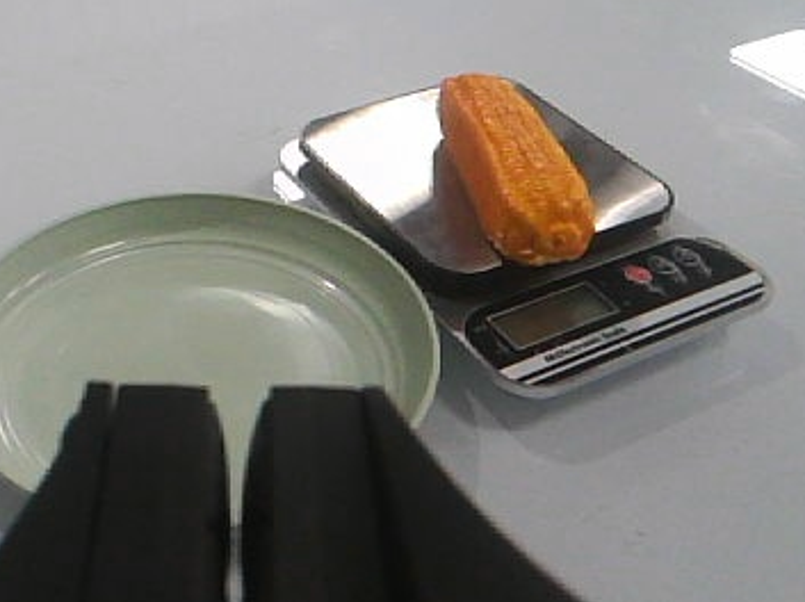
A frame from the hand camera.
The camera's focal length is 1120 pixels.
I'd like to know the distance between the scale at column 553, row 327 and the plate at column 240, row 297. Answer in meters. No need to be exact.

Between the scale at column 553, row 327 and the plate at column 240, row 297, the distance is 0.14 m.

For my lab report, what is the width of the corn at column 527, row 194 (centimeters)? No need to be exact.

Edge to edge, the corn at column 527, row 194 spans 5 cm.

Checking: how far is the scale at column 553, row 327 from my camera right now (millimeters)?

Along the camera's viewing axis, the scale at column 553, row 327 is 465 mm out.

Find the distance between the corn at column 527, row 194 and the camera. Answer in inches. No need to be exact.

From the lens, the corn at column 527, row 194 is about 18 in away.

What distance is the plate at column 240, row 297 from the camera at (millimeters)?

Seen from the camera, the plate at column 240, row 297 lies at a depth of 508 mm.

